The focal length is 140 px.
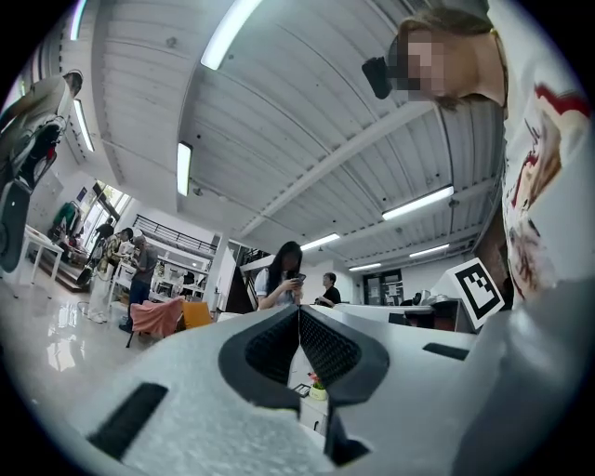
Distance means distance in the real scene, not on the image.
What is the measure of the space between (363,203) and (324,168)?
3.973 ft

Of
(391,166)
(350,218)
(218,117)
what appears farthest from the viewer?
(350,218)

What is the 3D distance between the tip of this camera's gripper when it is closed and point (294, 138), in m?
2.01

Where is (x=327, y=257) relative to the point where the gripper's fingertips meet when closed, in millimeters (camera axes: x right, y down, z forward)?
(1171, 774, 5094)

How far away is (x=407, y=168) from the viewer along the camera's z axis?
1692mm

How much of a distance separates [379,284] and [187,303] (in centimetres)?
686.4

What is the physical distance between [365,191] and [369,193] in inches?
4.18

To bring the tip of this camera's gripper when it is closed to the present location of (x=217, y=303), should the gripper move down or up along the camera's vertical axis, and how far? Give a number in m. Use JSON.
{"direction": "down", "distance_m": 2.649}

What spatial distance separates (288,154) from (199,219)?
319.4 centimetres

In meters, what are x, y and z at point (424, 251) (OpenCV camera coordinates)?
(3.846, 0.459, 3.338)

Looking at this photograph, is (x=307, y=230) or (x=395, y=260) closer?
(x=307, y=230)

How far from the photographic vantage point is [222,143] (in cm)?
167.6

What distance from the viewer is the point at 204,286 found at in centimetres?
284.7

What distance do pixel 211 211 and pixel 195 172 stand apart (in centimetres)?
128.0

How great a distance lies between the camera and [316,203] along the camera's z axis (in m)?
2.69

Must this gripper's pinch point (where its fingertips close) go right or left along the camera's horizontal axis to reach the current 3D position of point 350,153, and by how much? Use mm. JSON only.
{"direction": "right", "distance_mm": 668}

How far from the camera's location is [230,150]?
1780 mm

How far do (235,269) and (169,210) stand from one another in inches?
140.10

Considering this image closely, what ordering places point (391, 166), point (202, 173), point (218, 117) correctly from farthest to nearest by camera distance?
1. point (202, 173)
2. point (391, 166)
3. point (218, 117)

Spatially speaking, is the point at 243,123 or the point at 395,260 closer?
the point at 243,123

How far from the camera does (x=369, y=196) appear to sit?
2330 millimetres

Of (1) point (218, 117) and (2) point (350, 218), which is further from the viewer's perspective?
(2) point (350, 218)

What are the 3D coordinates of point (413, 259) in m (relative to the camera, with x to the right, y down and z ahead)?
(4.685, 0.951, 4.632)

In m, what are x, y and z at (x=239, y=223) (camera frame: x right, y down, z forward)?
(-1.582, -0.352, 3.696)

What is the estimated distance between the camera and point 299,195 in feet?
8.39

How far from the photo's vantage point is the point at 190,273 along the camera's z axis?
358.3cm

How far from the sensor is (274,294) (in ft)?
3.17
